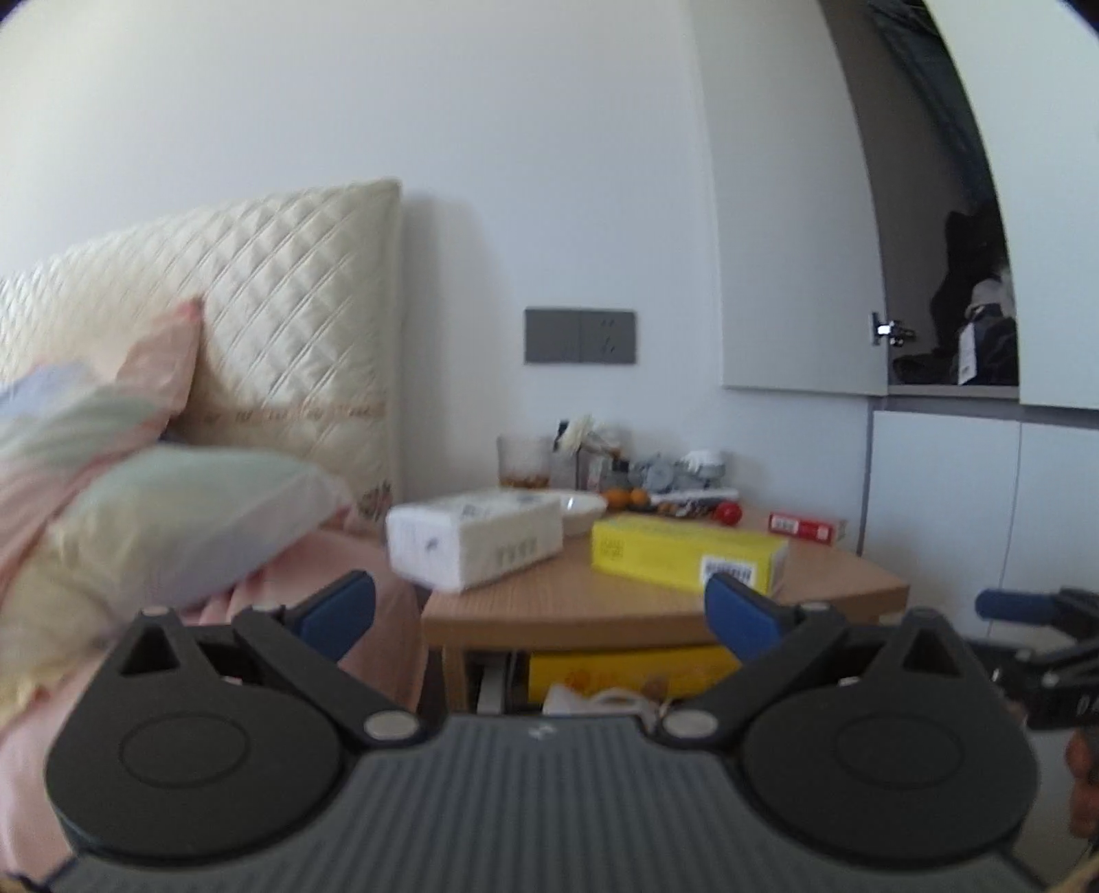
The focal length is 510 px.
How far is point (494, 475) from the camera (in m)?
0.777
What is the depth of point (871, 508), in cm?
80.6
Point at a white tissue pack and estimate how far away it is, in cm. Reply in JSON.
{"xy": [452, 544], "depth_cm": 36.7}
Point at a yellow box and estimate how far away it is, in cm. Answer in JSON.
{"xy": [654, 550], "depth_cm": 39.6}
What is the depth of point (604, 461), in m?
0.719
